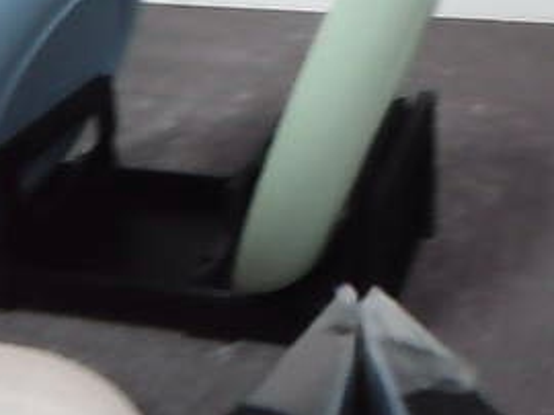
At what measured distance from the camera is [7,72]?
38.0 cm

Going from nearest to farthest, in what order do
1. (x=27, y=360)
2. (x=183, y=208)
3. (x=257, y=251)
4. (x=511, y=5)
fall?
(x=257, y=251), (x=27, y=360), (x=183, y=208), (x=511, y=5)

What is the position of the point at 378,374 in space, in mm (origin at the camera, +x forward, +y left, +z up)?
(106, -12, -19)

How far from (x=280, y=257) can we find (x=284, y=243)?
0.011 m

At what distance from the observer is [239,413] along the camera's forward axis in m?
0.097

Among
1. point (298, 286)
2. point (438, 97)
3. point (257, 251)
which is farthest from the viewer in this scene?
point (438, 97)

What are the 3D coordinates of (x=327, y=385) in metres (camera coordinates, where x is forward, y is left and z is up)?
(0.104, -0.006, -0.020)

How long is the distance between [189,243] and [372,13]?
20.2 cm

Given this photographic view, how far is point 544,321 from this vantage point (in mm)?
408

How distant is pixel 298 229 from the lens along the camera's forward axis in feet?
1.106

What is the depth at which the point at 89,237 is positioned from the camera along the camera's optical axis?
49.0 cm

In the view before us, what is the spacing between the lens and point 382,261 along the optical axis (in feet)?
1.216

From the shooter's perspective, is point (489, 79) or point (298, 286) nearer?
point (298, 286)

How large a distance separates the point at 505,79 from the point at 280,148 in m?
0.390

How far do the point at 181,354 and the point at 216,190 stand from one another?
0.400 ft

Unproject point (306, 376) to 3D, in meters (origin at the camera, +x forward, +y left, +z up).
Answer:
(0.105, -0.003, -0.019)

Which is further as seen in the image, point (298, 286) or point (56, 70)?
point (56, 70)

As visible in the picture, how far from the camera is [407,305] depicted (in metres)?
0.427

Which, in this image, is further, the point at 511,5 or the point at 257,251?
the point at 511,5

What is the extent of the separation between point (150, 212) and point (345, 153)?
20.9 cm

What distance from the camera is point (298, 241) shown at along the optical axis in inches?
13.54

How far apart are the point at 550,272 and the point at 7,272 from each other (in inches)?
10.00

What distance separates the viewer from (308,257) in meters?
0.364
